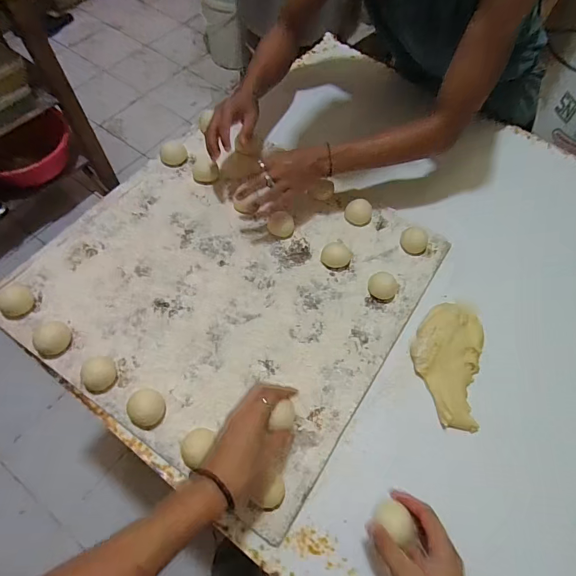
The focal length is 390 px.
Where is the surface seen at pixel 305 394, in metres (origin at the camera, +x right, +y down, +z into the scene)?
(0.026, 0.157, 0.573)

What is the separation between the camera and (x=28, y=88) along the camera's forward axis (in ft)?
4.27

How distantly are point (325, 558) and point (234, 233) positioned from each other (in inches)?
20.25

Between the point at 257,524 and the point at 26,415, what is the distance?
4.061 ft

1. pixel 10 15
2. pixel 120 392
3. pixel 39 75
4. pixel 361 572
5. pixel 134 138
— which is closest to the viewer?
pixel 361 572

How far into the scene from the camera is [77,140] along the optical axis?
4.983ft

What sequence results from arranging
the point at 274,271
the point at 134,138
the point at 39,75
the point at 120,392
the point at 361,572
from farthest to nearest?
1. the point at 134,138
2. the point at 39,75
3. the point at 274,271
4. the point at 120,392
5. the point at 361,572

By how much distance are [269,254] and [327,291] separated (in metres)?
0.12

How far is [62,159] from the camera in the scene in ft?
4.99

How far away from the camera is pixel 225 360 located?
0.60 meters

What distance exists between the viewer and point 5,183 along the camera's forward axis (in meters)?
1.44

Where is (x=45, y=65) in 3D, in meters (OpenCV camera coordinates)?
(-0.804, -0.736, 1.283)

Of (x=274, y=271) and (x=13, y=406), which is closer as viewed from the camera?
(x=274, y=271)

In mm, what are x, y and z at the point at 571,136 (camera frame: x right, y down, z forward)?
(1279, -685, 1749)

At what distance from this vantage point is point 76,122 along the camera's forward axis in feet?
4.81

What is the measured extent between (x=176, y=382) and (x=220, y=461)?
0.625 ft

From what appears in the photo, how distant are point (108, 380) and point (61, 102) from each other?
1.27 meters

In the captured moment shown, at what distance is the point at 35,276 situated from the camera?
0.63 metres

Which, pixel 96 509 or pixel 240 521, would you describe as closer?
pixel 240 521

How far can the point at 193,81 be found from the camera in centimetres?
235.2

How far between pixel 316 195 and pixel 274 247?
14.4 centimetres

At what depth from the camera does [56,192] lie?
5.192ft

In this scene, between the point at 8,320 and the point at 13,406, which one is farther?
the point at 13,406
